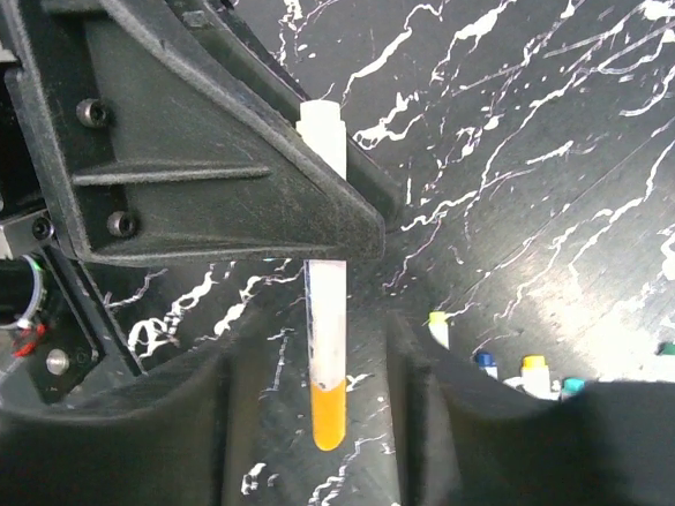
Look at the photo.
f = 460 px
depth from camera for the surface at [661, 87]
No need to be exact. 25 centimeters
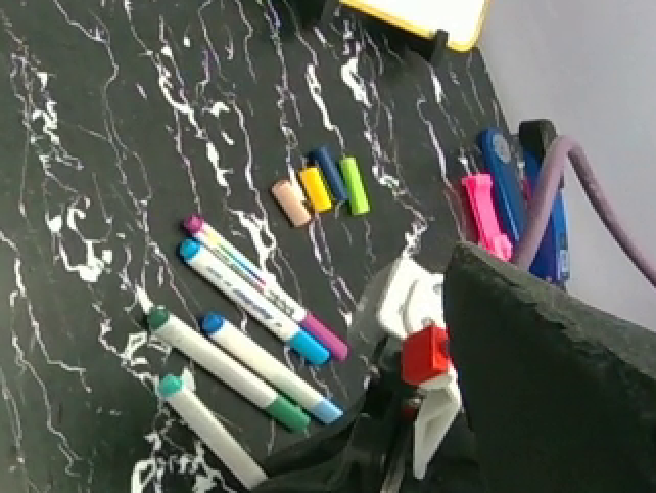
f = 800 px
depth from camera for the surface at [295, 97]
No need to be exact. 57 centimeters
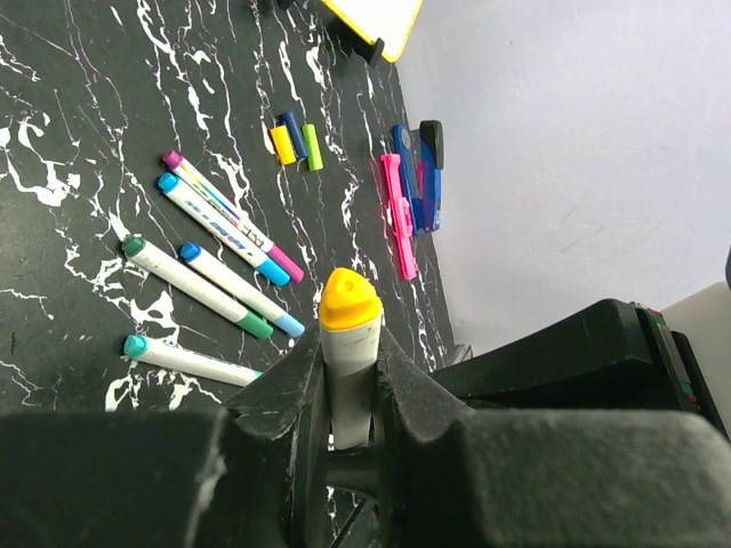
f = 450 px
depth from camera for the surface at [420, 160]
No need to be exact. 61 centimeters
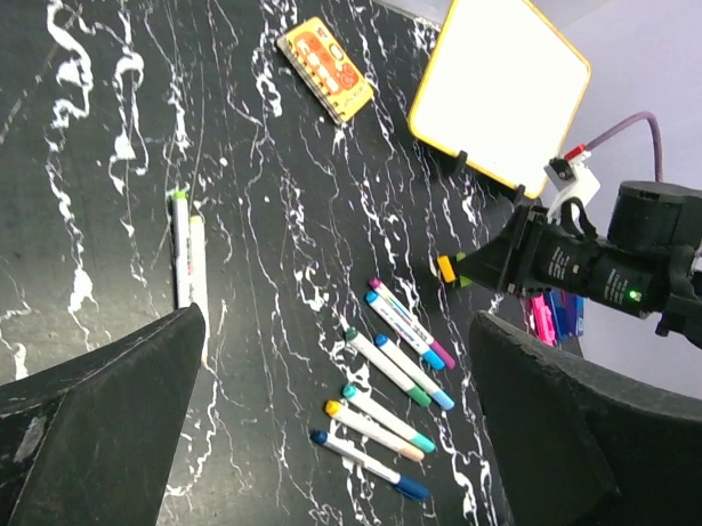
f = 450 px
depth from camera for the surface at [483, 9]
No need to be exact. 52 centimeters
